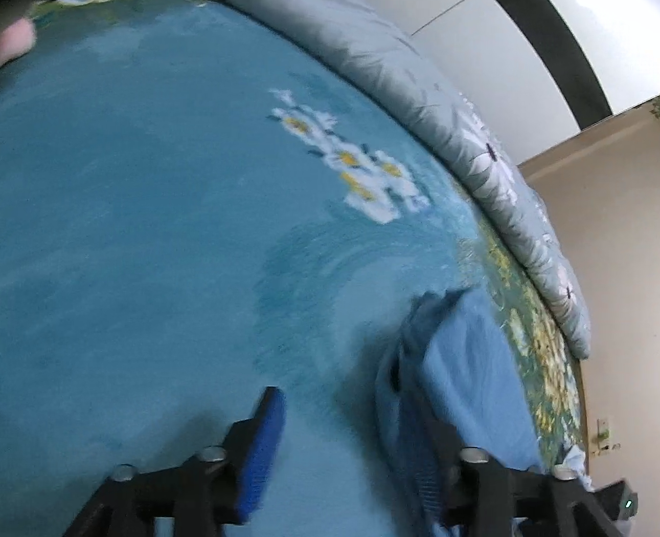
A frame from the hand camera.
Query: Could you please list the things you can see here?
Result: Floral bedding, blue cloth, folded quilt, gripper fingers, wall
Query: Estimate depth: the spot at (291, 140).
Result: 276 millimeters.
Query: Hey, which is nearer the camera, the point at (129, 258) or the quilt at (385, 79)?
Result: The point at (129, 258).
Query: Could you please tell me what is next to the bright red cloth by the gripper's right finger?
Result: The cloth there is blue, not red; it's on floral bedding.
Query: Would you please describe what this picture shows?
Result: A black gripper with blue pads is at a bed with blue floral bedding, where a bunched blue cloth sits by the right finger and a rolled or folded grey-blue quilt lies along the far edge.
Query: What is the direct line distance between the point at (129, 258) and the spot at (196, 463)?
Result: 114 millimeters.
